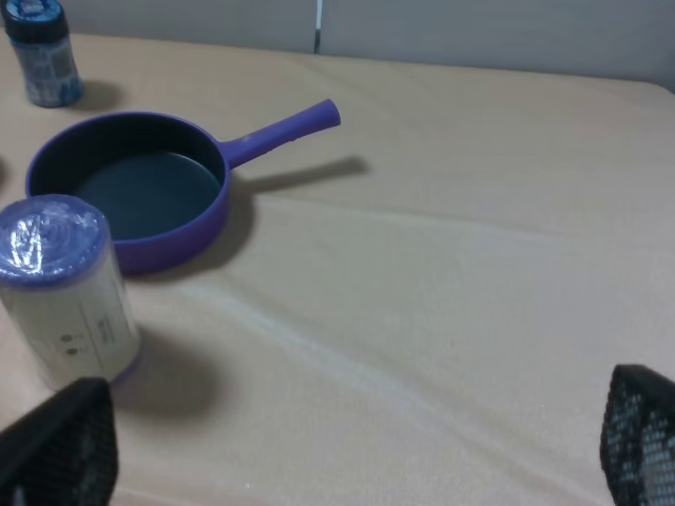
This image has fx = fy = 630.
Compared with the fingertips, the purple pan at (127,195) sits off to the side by 17 centimetres left.
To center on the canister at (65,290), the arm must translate left.
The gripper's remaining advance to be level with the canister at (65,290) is 19 centimetres.
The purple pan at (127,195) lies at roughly 50 centimetres from the camera.
